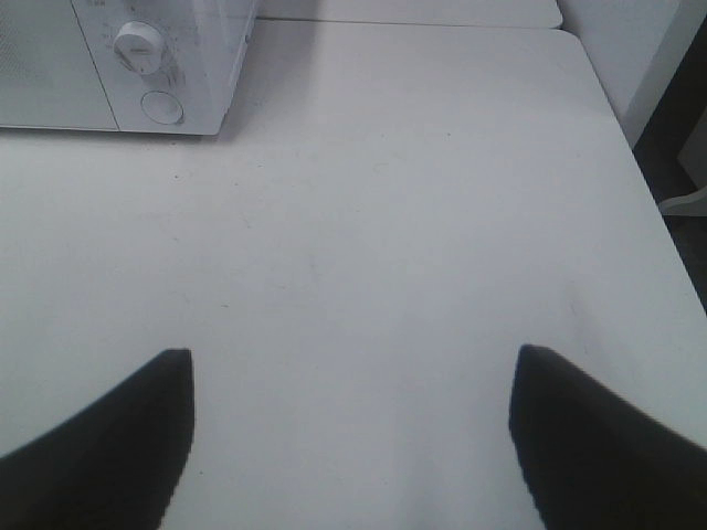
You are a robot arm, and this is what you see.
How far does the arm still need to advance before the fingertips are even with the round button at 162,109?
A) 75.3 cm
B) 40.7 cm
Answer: B
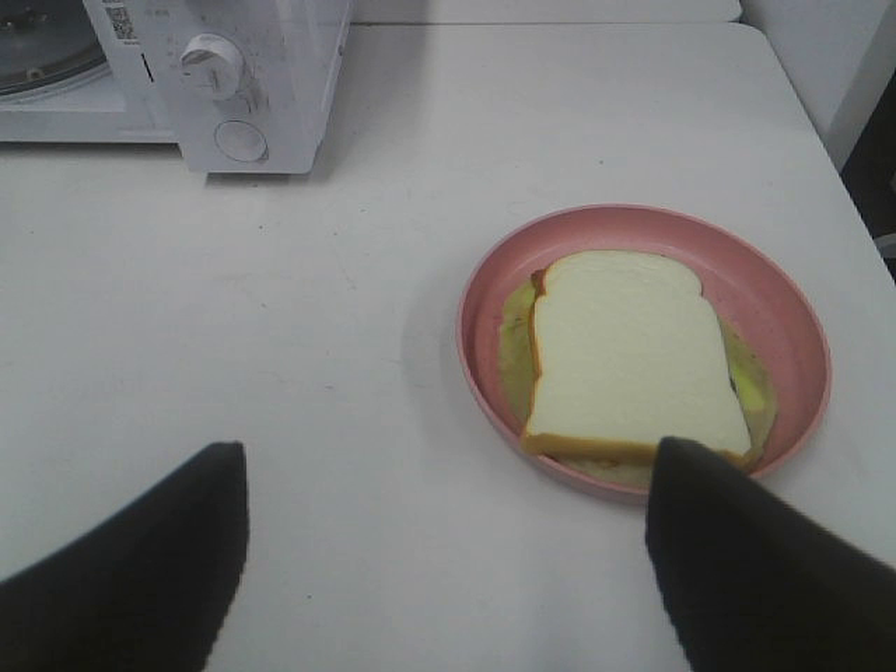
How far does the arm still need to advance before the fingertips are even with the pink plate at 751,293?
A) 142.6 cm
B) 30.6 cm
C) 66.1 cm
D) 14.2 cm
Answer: B
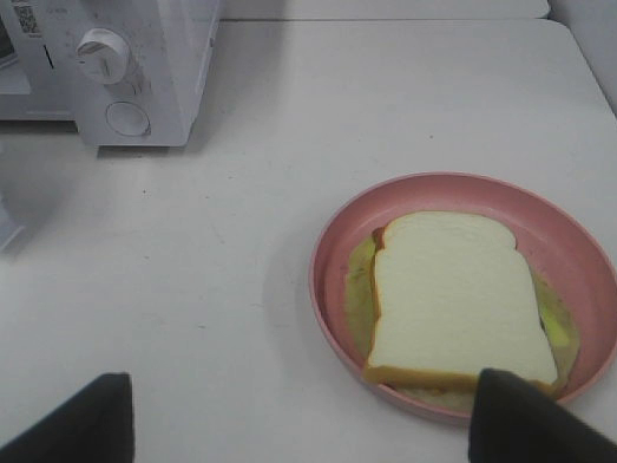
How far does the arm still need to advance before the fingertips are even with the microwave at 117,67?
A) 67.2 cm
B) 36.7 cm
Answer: B
